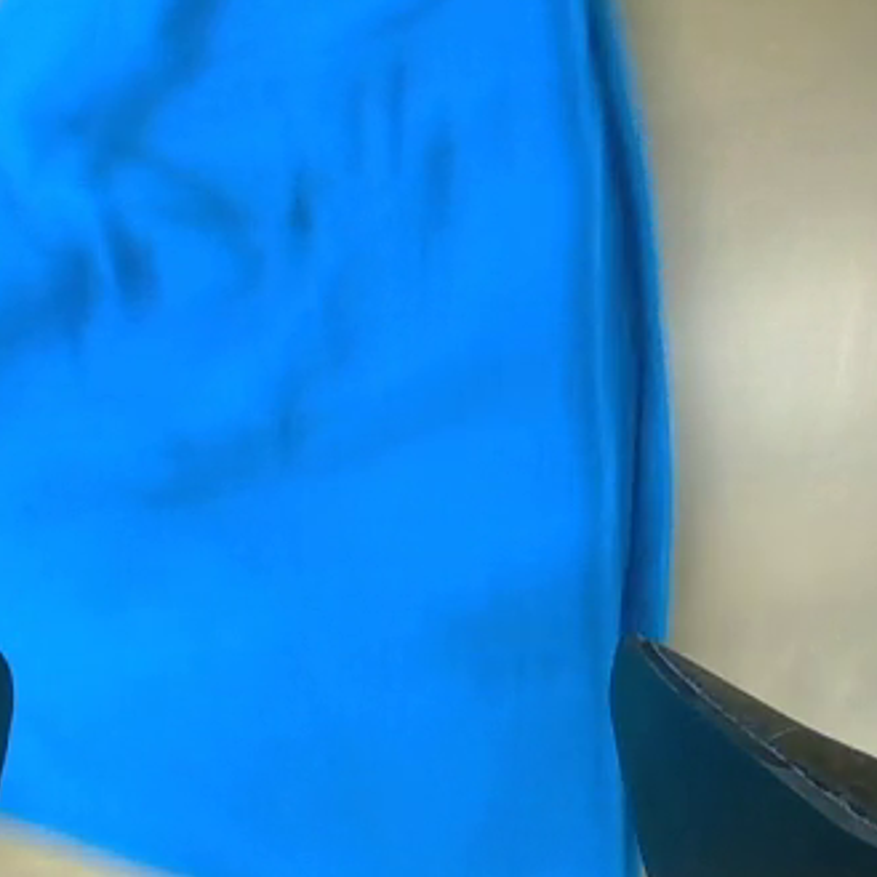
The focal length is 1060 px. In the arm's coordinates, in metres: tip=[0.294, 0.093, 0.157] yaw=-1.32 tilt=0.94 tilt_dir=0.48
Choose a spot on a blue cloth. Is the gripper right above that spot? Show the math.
Blue cloth: at (206, 366)
Spot straight below the gripper: (473, 619)
Error right in the picture ~ -0.071 m
Error up in the picture ~ 0.069 m
Picture right, in the arm's axes = (cos(yaw), sin(yaw)) = (cos(-1.32), sin(-1.32)) = (0.248, -0.969)
Picture up, in the arm's axes = (-sin(yaw), cos(yaw)) = (0.969, 0.248)
Move = error right * picture right + error up * picture up = -0.071 * (0.248, -0.969) + 0.069 * (0.969, 0.248) = (0.049, 0.086) m
New position = tip + move = (0.294, 0.093) + (0.049, 0.086) = (0.343, 0.179) m
Length of the move = sqrt(0.049**2 + 0.086**2) = 0.099 m
Lined up (within 0.02 m)? 0.099 >= 0.02, so no
